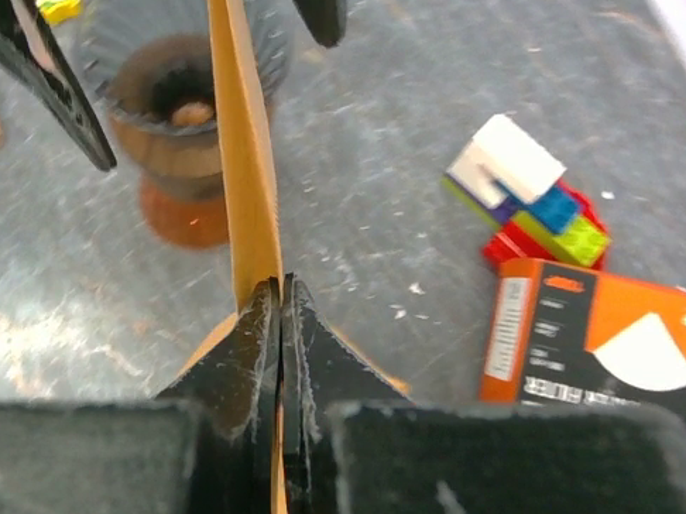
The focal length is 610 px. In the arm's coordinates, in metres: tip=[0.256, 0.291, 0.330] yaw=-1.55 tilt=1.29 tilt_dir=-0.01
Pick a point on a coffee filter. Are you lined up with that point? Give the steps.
Coffee filter: at (243, 164)
Where the gripper would land if lowered straight down: (233, 416)
Offset right in the image: about -0.012 m
Offset up in the image: about 0.021 m
Image right, in the arm's axes = (cos(yaw), sin(yaw)) = (cos(-1.55), sin(-1.55)) = (0.021, -1.000)
Image up, in the arm's axes = (-sin(yaw), cos(yaw)) = (1.000, 0.021)
Move = offset right * image right + offset up * image up = -0.012 * (0.021, -1.000) + 0.021 * (1.000, 0.021) = (0.021, 0.012) m
Goal = tip + move = (0.256, 0.291) + (0.021, 0.012) = (0.277, 0.303) m
Distance to move = sqrt(0.021^2 + 0.012^2) = 0.024 m
Lined up (within 0.02 m)? 0.024 >= 0.02, so no
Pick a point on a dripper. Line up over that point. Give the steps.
Dripper: at (146, 81)
Where the gripper would land if lowered straight down: (233, 416)
Offset right in the image: about -0.063 m
Offset up in the image: about 0.175 m
Image right, in the arm's axes = (cos(yaw), sin(yaw)) = (cos(-1.55), sin(-1.55)) = (0.021, -1.000)
Image up, in the arm's axes = (-sin(yaw), cos(yaw)) = (1.000, 0.021)
Move = offset right * image right + offset up * image up = -0.063 * (0.021, -1.000) + 0.175 * (1.000, 0.021) = (0.174, 0.067) m
Goal = tip + move = (0.256, 0.291) + (0.174, 0.067) = (0.430, 0.358) m
Distance to move = sqrt(0.174^2 + 0.067^2) = 0.186 m
Lined up before moving (within 0.02 m)? 0.186 >= 0.02, so no
